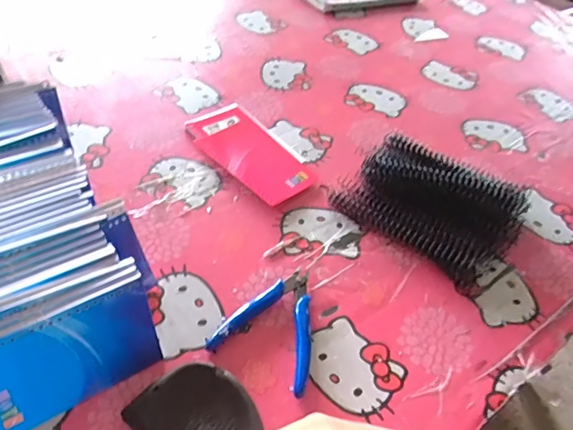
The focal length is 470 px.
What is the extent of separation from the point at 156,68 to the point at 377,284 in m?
0.427

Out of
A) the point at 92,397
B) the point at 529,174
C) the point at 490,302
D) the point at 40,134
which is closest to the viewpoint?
the point at 92,397

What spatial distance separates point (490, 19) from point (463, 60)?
18.0cm

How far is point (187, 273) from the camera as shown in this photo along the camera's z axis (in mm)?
425

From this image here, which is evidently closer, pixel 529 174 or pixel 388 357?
pixel 388 357

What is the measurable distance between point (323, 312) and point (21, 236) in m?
0.263

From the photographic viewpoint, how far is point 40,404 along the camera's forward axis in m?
0.305

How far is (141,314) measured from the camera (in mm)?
338

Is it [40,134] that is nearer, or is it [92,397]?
[92,397]

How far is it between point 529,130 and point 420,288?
35.4 centimetres

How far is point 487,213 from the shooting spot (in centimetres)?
51.6

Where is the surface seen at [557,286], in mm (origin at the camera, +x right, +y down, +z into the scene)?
(260, 72, 500)

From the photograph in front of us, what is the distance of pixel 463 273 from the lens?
47.4cm

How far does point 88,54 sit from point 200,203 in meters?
0.321

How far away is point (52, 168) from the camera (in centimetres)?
38.1

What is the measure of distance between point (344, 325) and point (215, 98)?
35.3 cm

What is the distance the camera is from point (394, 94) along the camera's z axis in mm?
699

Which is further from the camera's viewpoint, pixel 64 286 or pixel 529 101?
pixel 529 101

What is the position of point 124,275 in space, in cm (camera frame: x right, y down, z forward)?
(-11.9, 4.4, 32.5)

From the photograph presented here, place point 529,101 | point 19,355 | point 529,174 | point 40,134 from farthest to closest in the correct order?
point 529,101
point 529,174
point 40,134
point 19,355

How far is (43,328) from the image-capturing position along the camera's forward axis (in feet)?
0.956

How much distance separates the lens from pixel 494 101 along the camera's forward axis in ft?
2.355

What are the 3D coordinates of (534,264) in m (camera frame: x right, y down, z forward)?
(0.245, 0.052, 0.515)
